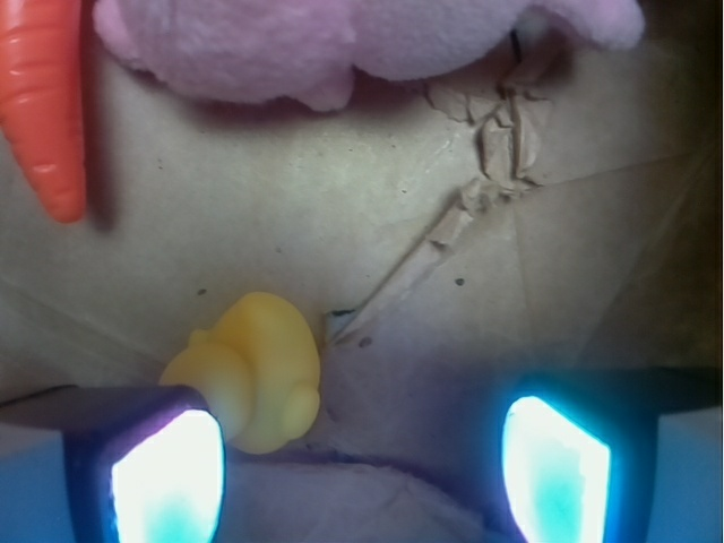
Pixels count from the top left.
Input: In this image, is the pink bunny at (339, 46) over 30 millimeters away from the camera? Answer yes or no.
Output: Yes.
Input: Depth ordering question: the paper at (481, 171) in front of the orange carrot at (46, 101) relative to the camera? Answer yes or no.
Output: No.
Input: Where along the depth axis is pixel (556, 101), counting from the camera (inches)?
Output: About 3.2 inches.
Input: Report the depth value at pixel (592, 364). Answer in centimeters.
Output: About 9.3 centimeters.
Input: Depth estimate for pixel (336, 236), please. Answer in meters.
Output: About 0.086 meters.
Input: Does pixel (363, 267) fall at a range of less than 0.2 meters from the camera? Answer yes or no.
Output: Yes.
